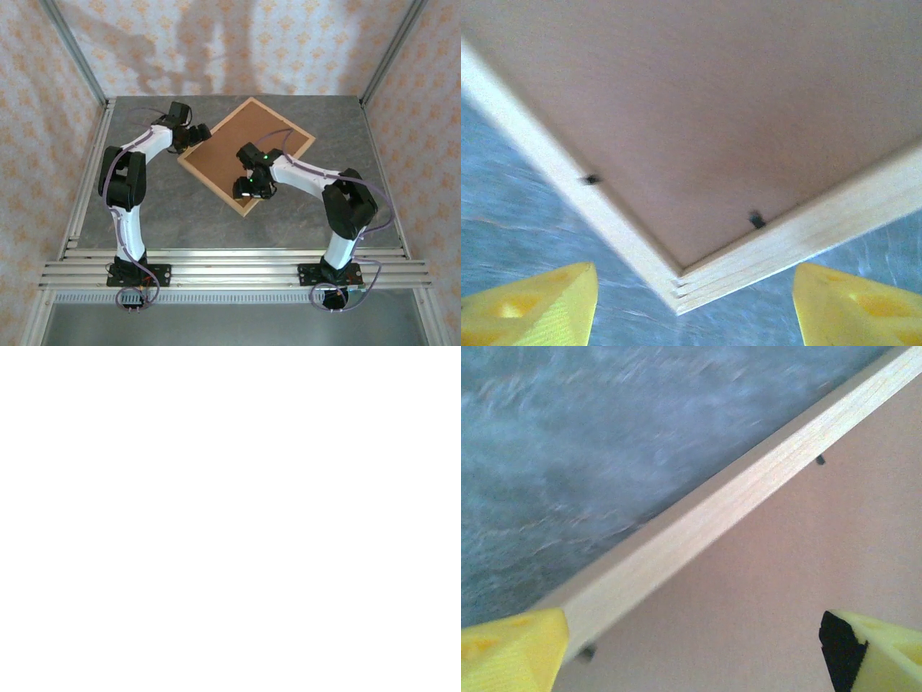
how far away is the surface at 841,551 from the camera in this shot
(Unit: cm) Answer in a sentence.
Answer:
Judging by eye, the surface at 841,551 is 20.9 centimetres from the camera.
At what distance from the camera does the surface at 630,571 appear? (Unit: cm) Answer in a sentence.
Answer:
In camera coordinates, the surface at 630,571 has a depth of 11.4 centimetres.
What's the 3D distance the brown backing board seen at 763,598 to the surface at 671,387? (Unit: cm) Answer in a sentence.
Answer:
distance from the brown backing board seen at 763,598 to the surface at 671,387 is roughly 13.5 centimetres
